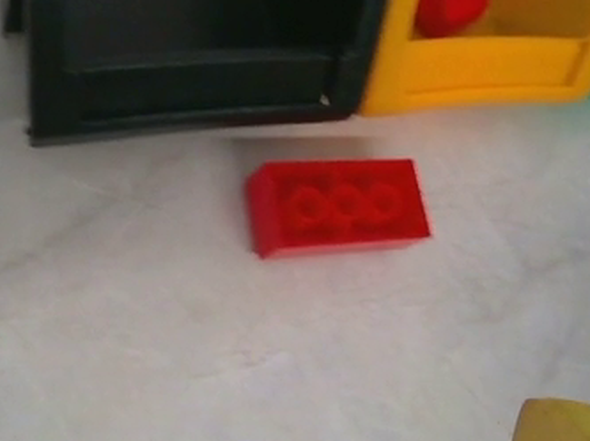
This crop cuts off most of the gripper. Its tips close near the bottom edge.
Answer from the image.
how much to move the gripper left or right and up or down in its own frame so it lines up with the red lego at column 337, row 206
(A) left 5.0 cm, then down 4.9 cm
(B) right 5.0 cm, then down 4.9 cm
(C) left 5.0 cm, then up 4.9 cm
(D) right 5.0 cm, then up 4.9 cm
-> B
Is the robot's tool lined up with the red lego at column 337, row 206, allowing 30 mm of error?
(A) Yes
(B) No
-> B
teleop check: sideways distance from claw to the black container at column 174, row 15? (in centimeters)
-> Left 1.0 cm
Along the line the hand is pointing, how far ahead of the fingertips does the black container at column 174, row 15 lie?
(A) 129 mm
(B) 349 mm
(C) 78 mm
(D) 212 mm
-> D
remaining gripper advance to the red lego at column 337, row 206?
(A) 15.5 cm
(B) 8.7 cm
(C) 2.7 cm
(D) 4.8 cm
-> A
